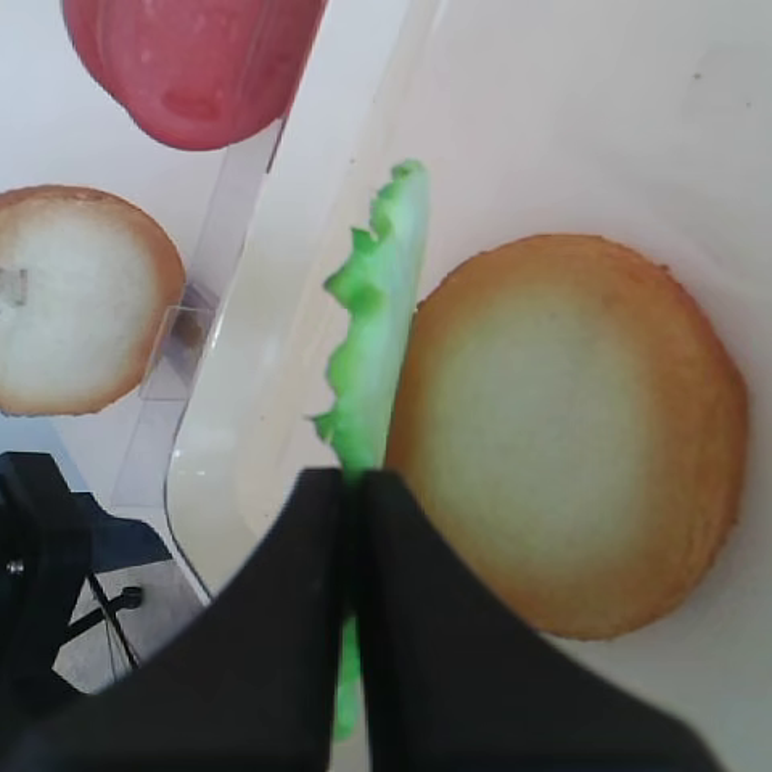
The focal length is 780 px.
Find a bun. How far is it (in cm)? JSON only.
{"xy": [566, 427], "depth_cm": 17.8}
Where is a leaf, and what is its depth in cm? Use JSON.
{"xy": [373, 322], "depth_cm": 12.4}
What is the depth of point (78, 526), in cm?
42.9
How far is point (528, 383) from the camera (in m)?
0.187
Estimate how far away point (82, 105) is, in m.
0.448
